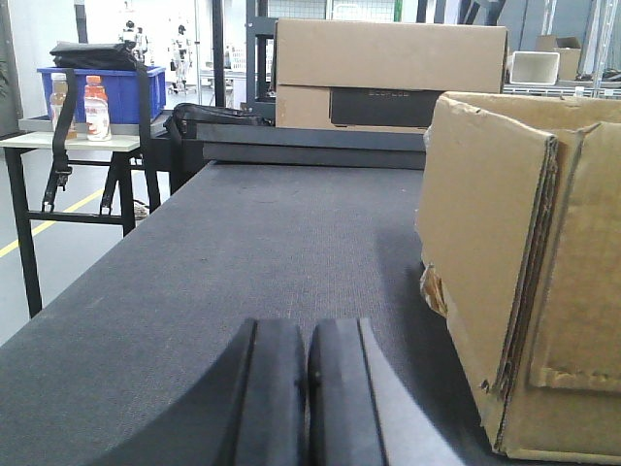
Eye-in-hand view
Where along the depth axis is the carton seen at column 524, row 263, counting from the camera?
(a) 25.7cm
(b) 9.8cm
(c) 41.5cm
(d) 15.9cm
(a)
Along the viewing direction, how far away is the conveyor seen at column 244, row 252?
(a) 18.8cm
(b) 57.9cm
(c) 33.0cm
(b)
From the camera's point of view, which is nearer: the spot at column 250, row 379 or the side desk seen at column 68, row 143?
(a) the side desk seen at column 68, row 143
(b) the spot at column 250, row 379
(b)
Who is nearer to the camera, the spot at column 82, row 96 or the spot at column 135, row 250?
(a) the spot at column 82, row 96
(b) the spot at column 135, row 250
(b)
